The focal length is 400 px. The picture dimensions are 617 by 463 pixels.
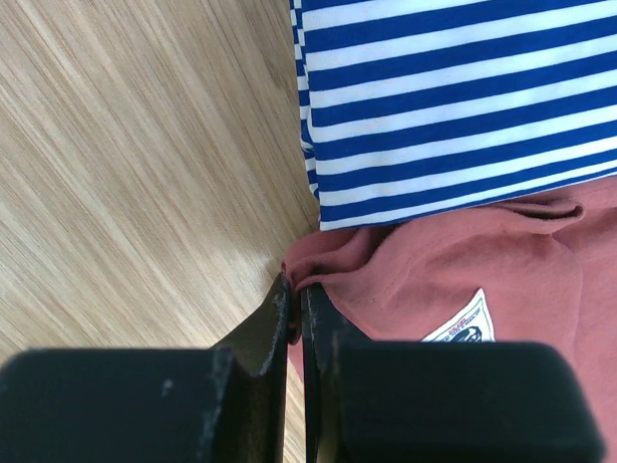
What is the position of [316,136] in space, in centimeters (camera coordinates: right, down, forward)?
(0.2, -2.9, 12.0)

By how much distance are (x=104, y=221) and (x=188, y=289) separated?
0.135 ft

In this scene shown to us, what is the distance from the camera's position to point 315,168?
13.5 centimetres

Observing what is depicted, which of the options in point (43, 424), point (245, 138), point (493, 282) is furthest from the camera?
point (493, 282)

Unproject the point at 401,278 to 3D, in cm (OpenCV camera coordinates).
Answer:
(3.6, 1.8, 15.3)

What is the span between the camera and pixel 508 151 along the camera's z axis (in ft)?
0.408

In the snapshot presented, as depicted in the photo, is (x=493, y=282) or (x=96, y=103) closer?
(x=96, y=103)

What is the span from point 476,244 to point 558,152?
43 mm

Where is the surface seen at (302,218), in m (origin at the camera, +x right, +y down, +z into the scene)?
(-0.002, -0.005, 0.153)

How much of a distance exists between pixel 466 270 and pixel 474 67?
7.6cm

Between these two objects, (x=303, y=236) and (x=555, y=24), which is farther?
(x=303, y=236)

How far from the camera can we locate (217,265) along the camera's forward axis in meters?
0.157

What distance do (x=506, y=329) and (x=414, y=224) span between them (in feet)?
0.249

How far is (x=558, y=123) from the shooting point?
0.121m

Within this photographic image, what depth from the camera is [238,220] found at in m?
0.150

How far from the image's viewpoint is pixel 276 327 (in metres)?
0.093

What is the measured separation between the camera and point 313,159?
0.439 feet

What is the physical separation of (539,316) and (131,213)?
0.173m

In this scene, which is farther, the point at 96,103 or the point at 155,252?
the point at 155,252

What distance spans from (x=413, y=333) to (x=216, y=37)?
0.133m

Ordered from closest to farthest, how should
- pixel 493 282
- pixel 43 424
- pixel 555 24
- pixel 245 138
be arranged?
1. pixel 43 424
2. pixel 555 24
3. pixel 245 138
4. pixel 493 282

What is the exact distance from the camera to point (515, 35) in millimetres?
110

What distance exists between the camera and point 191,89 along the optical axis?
0.129m
